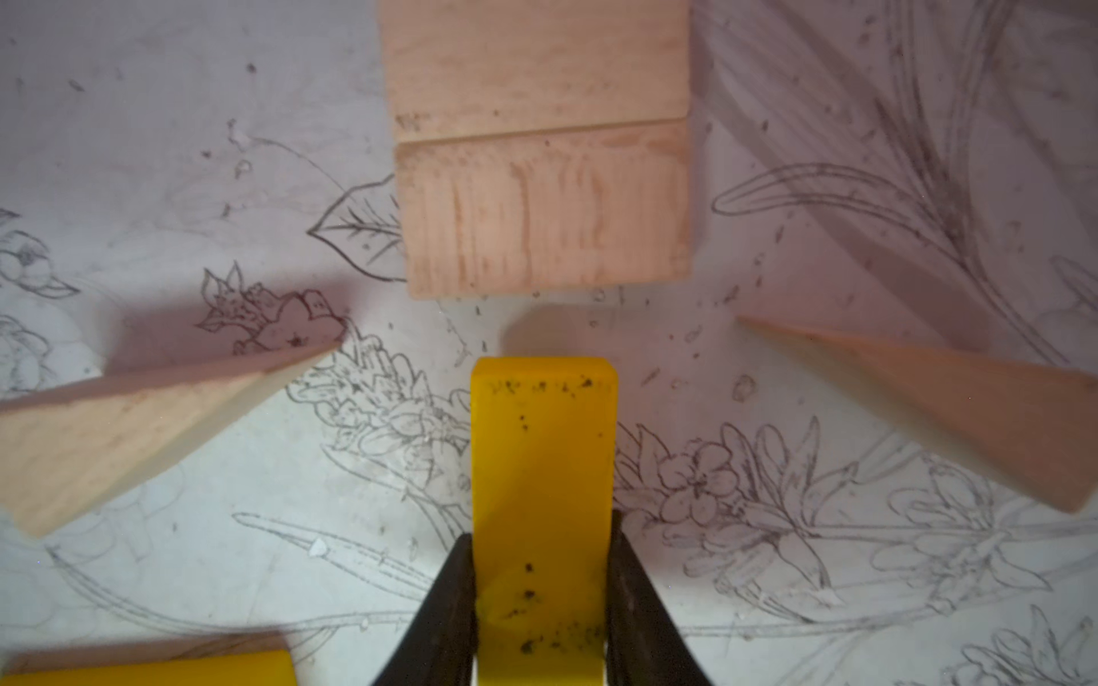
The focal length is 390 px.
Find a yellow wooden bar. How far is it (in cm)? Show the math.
Pixel: (543, 401)
Edge pixels: (473, 521), (610, 521)
Size in the image = 610 - 473 = 137 px
Physical size ≈ 2.9 cm
Distance from the camera = focal length * physical size / size in the image = 390 * 2.9 / 137 = 8.3 cm
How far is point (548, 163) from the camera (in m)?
0.077
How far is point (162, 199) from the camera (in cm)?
9.3
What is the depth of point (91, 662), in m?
0.114
